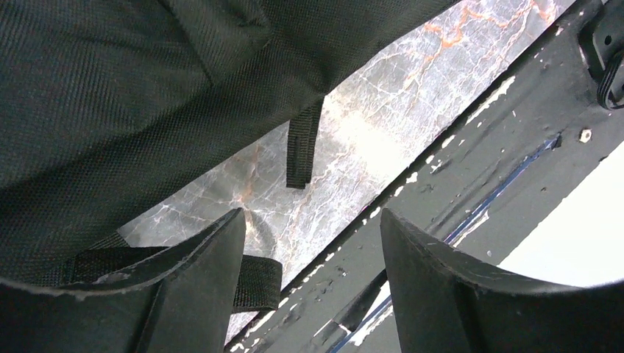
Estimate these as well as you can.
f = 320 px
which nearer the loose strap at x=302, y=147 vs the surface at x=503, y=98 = The loose strap at x=302, y=147.
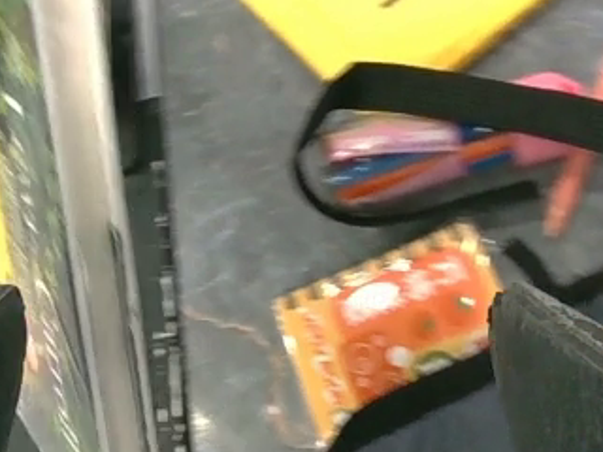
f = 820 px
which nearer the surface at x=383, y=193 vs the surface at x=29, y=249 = The surface at x=29, y=249.
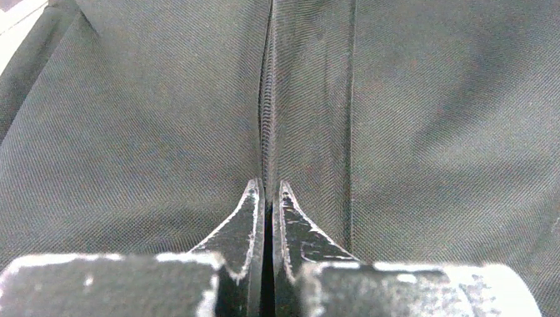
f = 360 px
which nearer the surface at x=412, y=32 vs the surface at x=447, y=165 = The surface at x=447, y=165.
